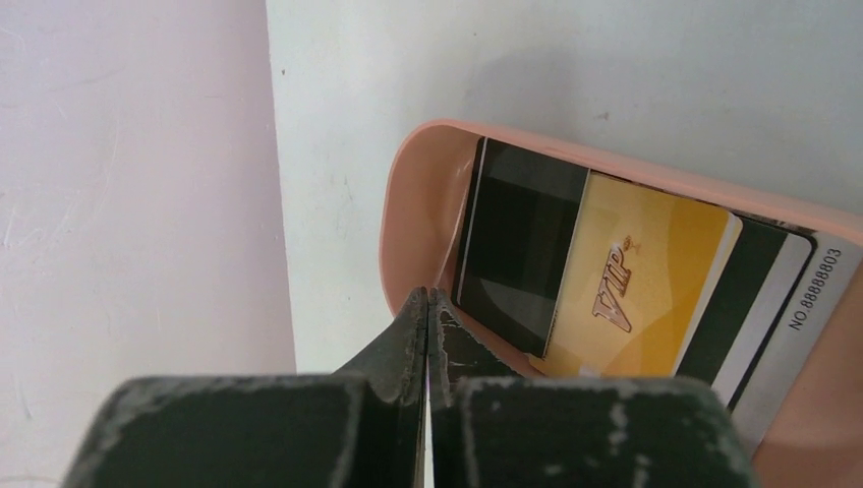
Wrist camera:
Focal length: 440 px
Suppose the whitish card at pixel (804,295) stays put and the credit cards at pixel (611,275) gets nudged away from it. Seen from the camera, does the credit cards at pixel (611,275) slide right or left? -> Left.
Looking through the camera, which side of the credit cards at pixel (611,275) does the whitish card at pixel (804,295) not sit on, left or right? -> Left.
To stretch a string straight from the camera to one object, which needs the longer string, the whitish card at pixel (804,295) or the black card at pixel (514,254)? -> The black card.
